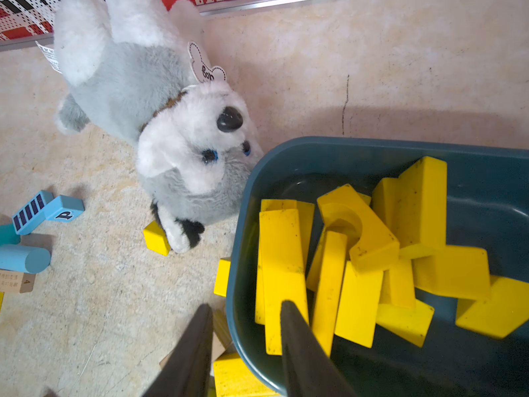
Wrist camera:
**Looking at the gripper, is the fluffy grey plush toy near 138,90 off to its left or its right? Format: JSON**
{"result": "left"}

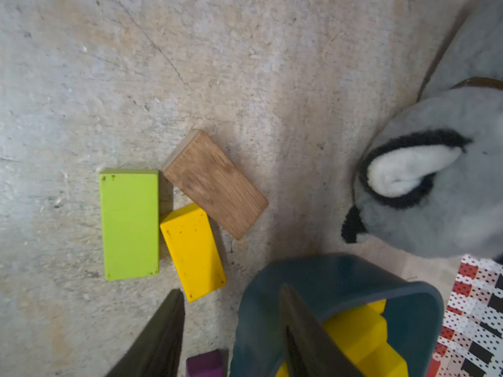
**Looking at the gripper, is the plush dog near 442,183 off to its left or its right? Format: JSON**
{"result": "right"}

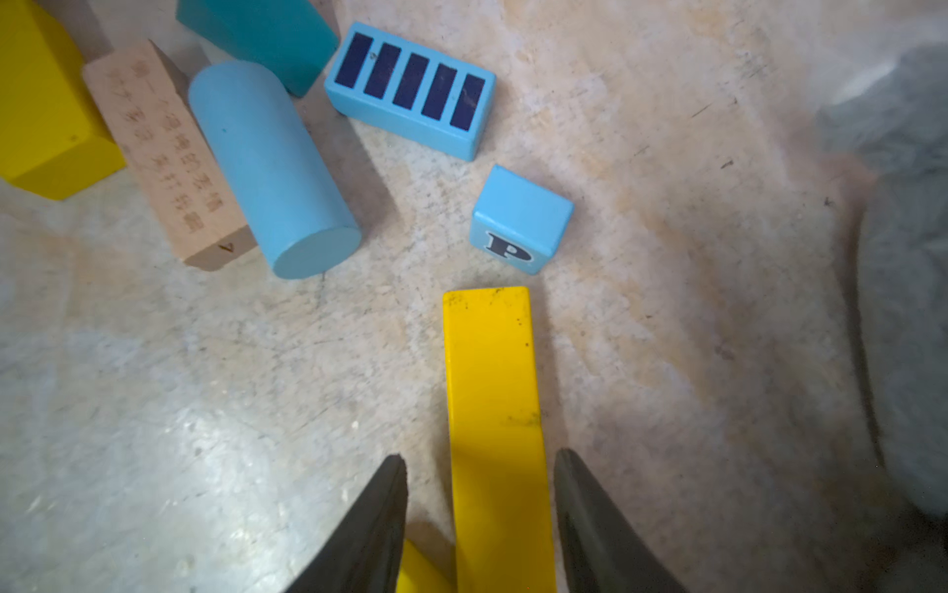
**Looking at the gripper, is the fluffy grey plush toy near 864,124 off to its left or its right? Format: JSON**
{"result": "right"}

